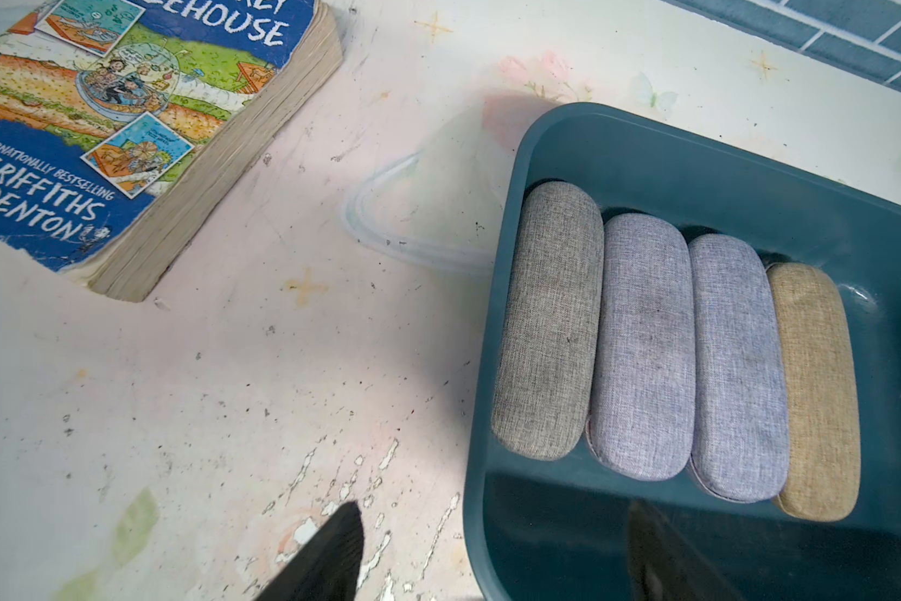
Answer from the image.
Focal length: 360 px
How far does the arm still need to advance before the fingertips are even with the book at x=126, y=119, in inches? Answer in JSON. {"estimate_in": 6}
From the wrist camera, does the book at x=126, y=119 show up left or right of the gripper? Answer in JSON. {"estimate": "left"}
